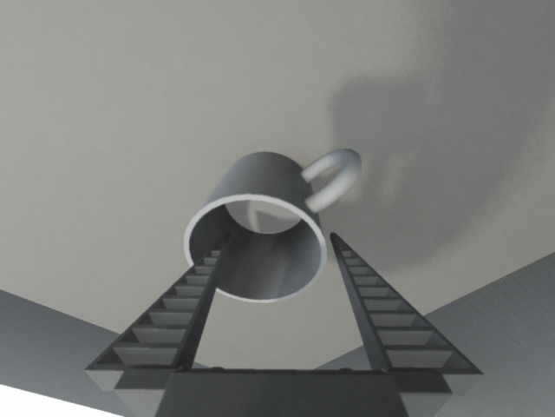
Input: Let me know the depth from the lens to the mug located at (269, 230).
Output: Depth: 0.20 meters.
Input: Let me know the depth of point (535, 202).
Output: Depth: 0.17 meters.
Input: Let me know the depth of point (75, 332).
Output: Depth: 1.79 meters.
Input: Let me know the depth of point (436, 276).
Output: Depth: 0.22 meters.
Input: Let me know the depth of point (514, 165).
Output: Depth: 0.16 meters.
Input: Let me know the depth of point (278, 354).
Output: Depth: 0.32 meters.
